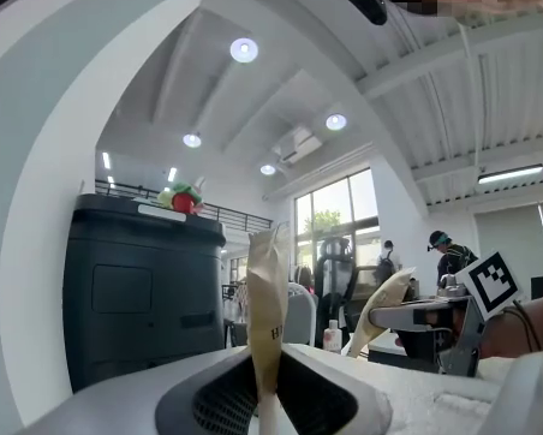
The straight-line distance between the surface at (294, 184) and the surface at (329, 282) is 589 centimetres.
The camera is separated from the surface at (425, 288) by 313 centimetres.
In this image, the depth of the surface at (257, 203) is roughly 742 centimetres.
Comparing the surface at (386, 310) with the surface at (362, 244), the object at greater depth is the surface at (362, 244).
The distance from the camera to the surface at (294, 184) exceeds that to the surface at (175, 127) by 136 centimetres.
